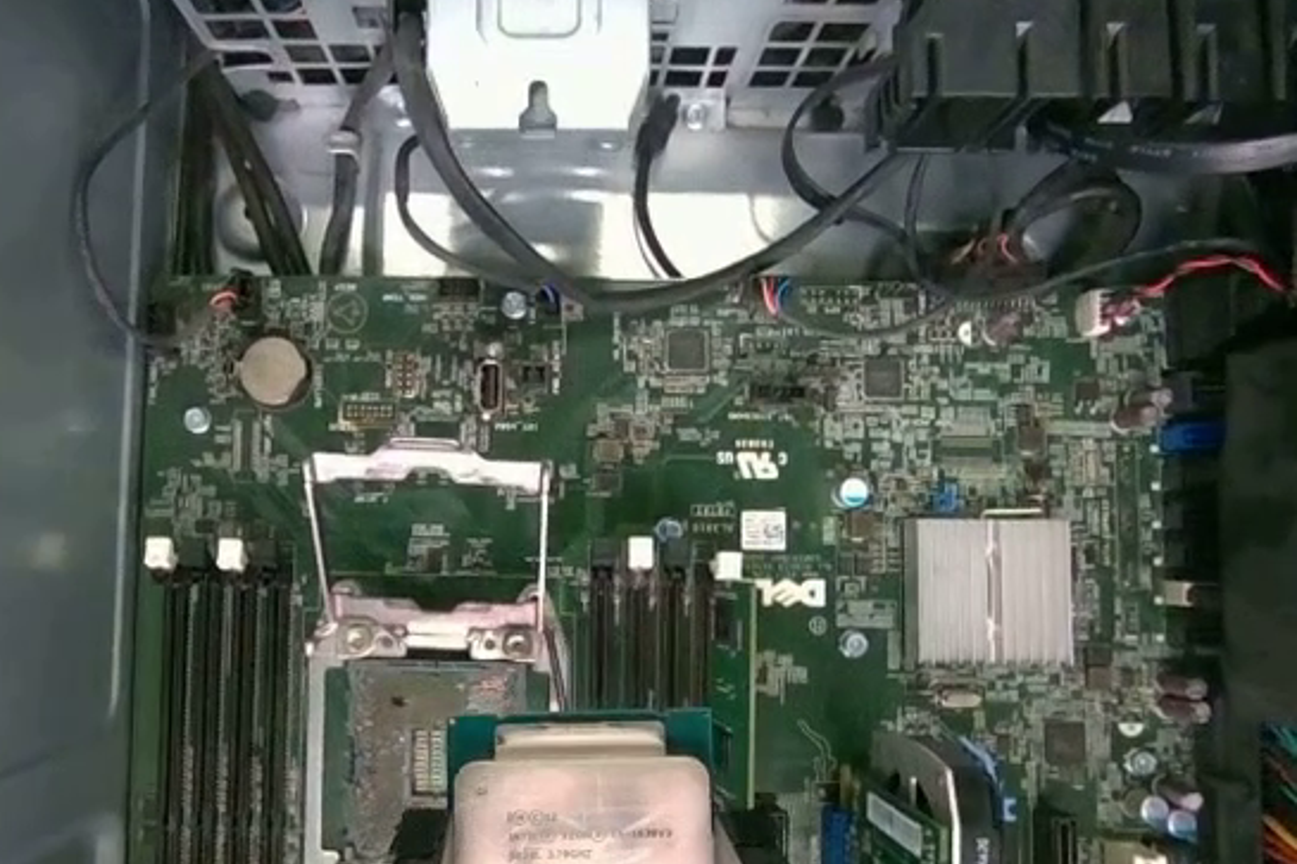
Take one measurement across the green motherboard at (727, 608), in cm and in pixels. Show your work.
Real size ≈ 29.9 cm
Edges: (139, 608), (1162, 608)
Apparent size = 1162 − 139 = 1023 px
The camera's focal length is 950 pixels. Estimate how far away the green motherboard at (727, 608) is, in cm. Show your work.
Depth = focal length × real size ÷ apparent size = 950 × 29.9 ÷ 1023 = 27.8 cm
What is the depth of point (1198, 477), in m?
0.27
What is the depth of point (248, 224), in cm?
30.2
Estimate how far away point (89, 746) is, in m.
0.26
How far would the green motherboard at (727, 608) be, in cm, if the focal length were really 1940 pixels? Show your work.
Depth = focal length × real size ÷ apparent size = 1940 × 29.9 ÷ 1023 = 56.7 cm
